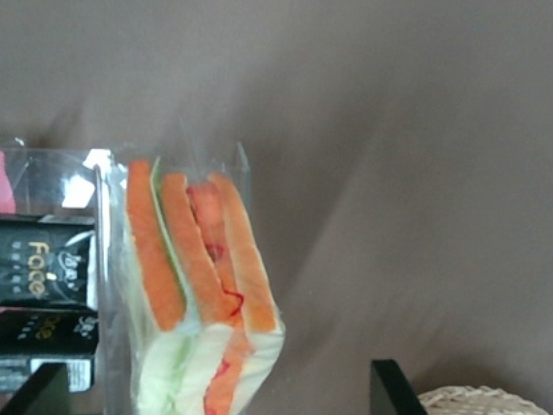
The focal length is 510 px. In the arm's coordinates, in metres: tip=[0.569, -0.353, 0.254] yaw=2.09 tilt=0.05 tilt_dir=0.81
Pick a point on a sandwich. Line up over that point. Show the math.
Sandwich: pixel (200, 309)
Where the gripper would land: (226, 347)
Offset right in the picture ≈ -0.008 m
Offset up in the picture ≈ 0.014 m
Picture right, in the arm's axes = (cos(yaw), sin(yaw)) = (cos(2.09), sin(2.09)) = (-0.496, 0.868)
Picture up, in the arm's axes = (-sin(yaw), cos(yaw)) = (-0.868, -0.496)
Move = offset right · picture right + offset up · picture up = -0.008 · (-0.496, 0.868) + 0.014 · (-0.868, -0.496) = (-0.008, -0.014) m
Goal = tip + move = (0.569, -0.353) + (-0.008, -0.014) = (0.561, -0.367) m
Distance to move = √((-0.008)² + (-0.014)²) = 0.016 m
Already lined up (within 0.02 m)? 0.016 < 0.02, so yes
